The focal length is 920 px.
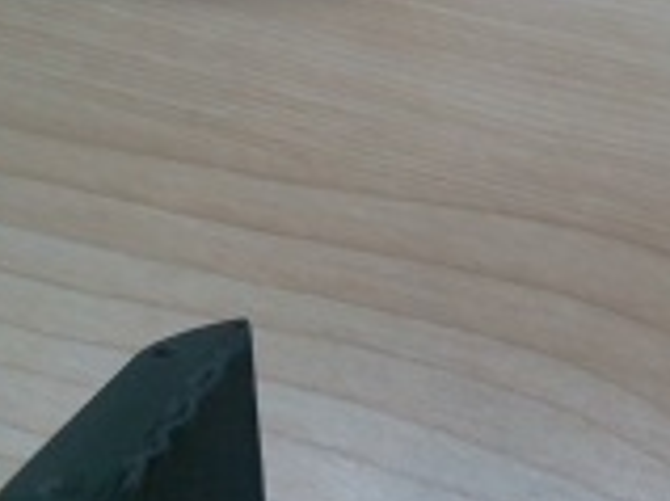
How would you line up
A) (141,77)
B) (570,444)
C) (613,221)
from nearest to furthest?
(570,444) → (613,221) → (141,77)

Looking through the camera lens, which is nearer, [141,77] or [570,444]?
[570,444]

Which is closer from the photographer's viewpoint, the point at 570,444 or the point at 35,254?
the point at 570,444

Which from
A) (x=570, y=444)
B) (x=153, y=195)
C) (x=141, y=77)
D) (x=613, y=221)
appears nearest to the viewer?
(x=570, y=444)

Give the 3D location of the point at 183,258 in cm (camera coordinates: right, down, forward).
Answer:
(-2.4, 0.2, 16.0)

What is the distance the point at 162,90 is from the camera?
0.19 metres

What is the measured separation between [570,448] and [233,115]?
92mm

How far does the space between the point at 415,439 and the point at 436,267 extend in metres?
0.03

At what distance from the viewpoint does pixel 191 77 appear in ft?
0.62

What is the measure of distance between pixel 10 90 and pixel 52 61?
0.01 metres

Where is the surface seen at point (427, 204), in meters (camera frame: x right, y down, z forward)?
(0.017, -0.008, 0.159)

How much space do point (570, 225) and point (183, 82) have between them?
0.08 m

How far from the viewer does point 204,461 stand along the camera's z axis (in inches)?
3.28

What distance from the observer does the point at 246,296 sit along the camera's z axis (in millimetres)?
153

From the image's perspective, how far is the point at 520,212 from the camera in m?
0.15

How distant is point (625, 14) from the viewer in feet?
0.60

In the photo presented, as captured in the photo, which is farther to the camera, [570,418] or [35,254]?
[35,254]

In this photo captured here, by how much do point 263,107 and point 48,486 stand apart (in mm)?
120

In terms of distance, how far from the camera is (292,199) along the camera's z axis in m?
0.17

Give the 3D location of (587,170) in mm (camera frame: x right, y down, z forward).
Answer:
(45, -14, 158)

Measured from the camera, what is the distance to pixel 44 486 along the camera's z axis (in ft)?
0.23

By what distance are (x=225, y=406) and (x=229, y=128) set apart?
9.7cm

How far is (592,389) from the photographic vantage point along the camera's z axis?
0.430ft
